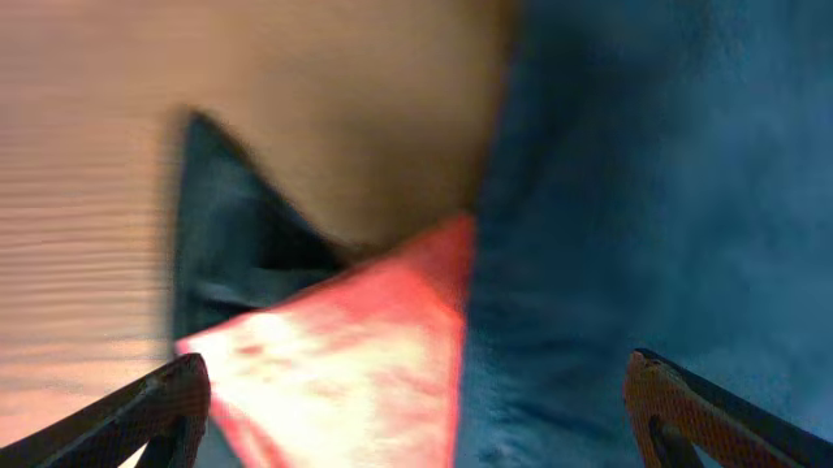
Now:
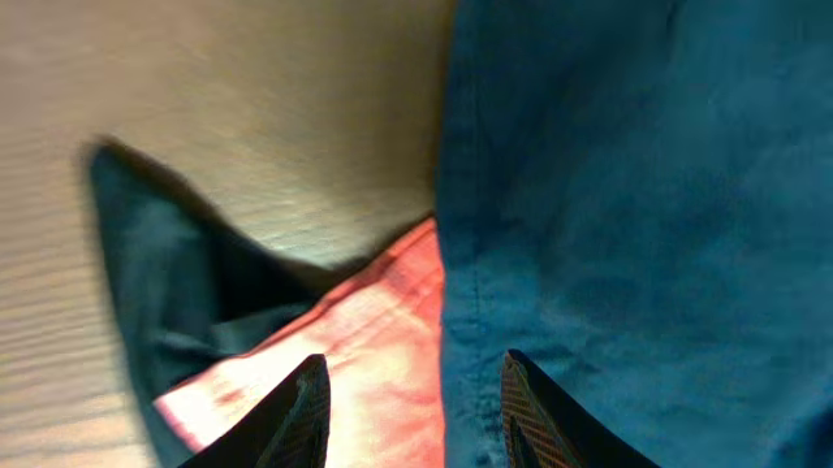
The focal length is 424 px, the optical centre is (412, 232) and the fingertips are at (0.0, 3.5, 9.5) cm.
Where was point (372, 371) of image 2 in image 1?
[389, 349]
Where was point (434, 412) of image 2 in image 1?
[440, 404]
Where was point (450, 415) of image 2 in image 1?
[464, 405]
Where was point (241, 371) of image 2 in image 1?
[266, 325]
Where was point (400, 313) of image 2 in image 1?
[417, 297]
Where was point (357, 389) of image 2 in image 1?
[371, 367]
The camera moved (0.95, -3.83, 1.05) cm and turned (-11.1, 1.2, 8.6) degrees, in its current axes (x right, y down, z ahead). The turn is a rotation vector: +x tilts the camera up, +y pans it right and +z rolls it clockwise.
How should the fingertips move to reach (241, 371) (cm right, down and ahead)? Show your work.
In image 1: (266, 325)
Lens distortion: small
With the camera's turn undone = (266, 325) rotated by (11.1, -1.2, -8.6) degrees = (269, 263)
Parallax in y = 263 − 371 = -108 px
Pixels from centre = 263 − 232 = 31 px
Depth = (focal length × move down − pixels from centre × move ahead) ÷ parallax = (424 × (-3.83) − 31 × 1.05) ÷ (-108) = (-1623.92 − 32.55) ÷ (-108) = -1656.47 ÷ (-108) = 15.3 cm
Right of the camera = (x − centre x) × depth ÷ focal length = (241 − 412) × 15.3 ÷ 424 = -6.2 cm
Down from the camera = (y − centre y) × depth ÷ focal length = (371 − 232) × 15.3 ÷ 424 = 5.0 cm
From the fingertips = (right, down, depth) − fingertips = (-6.2, 5.0, 15.3) − (0.0, 3.5, 9.5) = (-6.2, 1.5, 5.8) cm
If I closed now, would that point be between the fingertips? no
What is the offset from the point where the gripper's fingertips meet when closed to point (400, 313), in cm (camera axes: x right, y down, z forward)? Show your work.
In image 1: (417, 297)
Lens distortion: small
With the camera's turn undone = (417, 297) rotated by (11.1, -1.2, -8.6) degrees = (412, 214)
Parallax in y = 214 − 313 = -99 px
Pixels from centre = 214 − 232 = -18 px
Depth = (focal length × move down − pixels from centre × move ahead) ÷ parallax = (424 × (-3.83) − (-18) × 1.05) ÷ (-99) = (-1623.92 − (-18.9)) ÷ (-99) = -1605.02 ÷ (-99) = 16.2 cm
Right of the camera = (x − centre x) × depth ÷ focal length = (400 − 412) × 16.2 ÷ 424 = -0.5 cm
Down from the camera = (y − centre y) × depth ÷ focal length = (313 − 232) × 16.2 ÷ 424 = 3.1 cm
From the fingertips = (right, down, depth) − fingertips = (-0.5, 3.1, 16.2) − (0.0, 3.5, 9.5) = (-0.5, -0.4, 6.7) cm
If I closed now, would that point be between the fingertips? no
